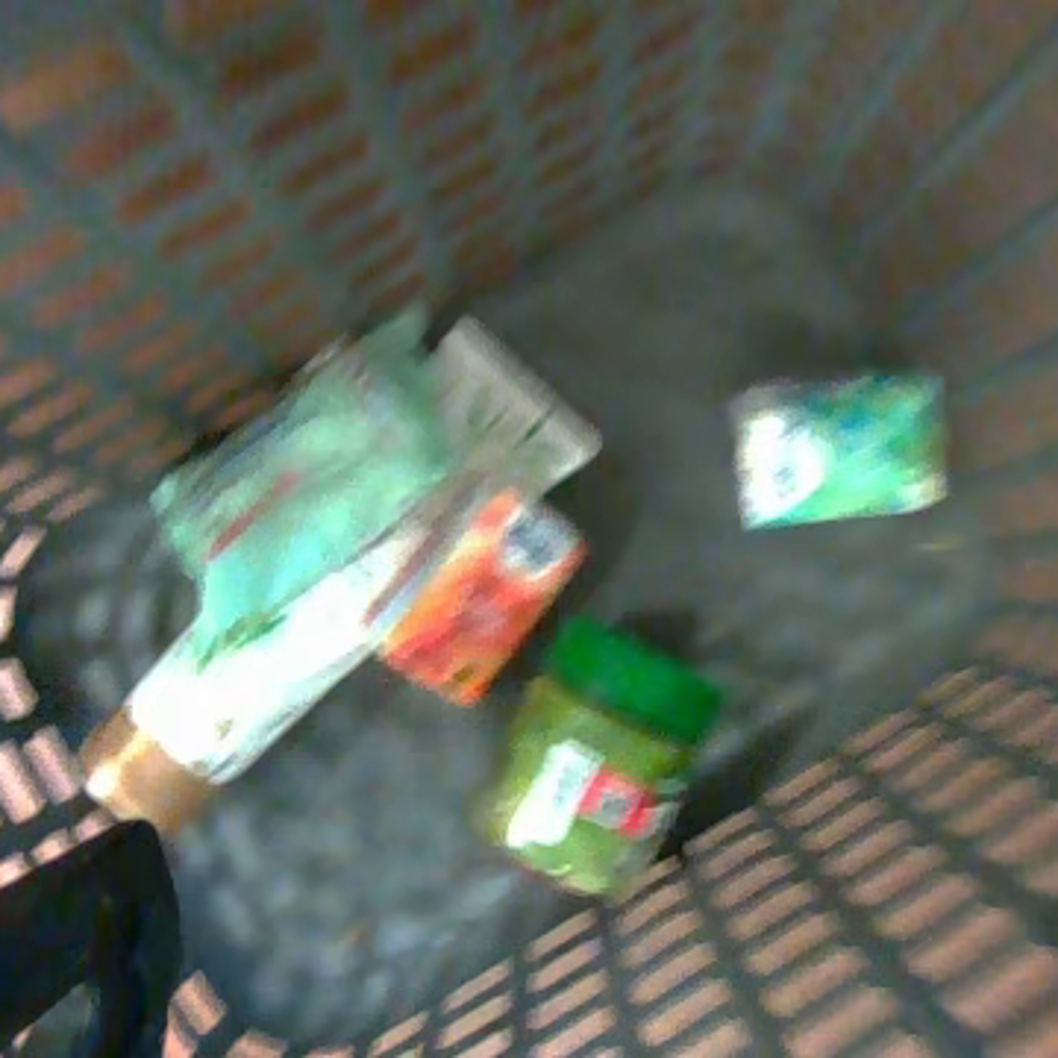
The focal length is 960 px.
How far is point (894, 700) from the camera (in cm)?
38.9
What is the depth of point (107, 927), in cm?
8.4
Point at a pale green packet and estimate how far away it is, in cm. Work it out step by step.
Pixel: (836, 439)
Endpoints: (739, 457), (941, 439)
Size in the image = sqrt((941 - 739)^2 + (457 - 439)^2) = 203 px
True size ≈ 8.3 cm
Distance from the camera = focal length * true size / size in the image = 960 * 8.3 / 203 = 39.3 cm
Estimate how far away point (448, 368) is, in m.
0.378
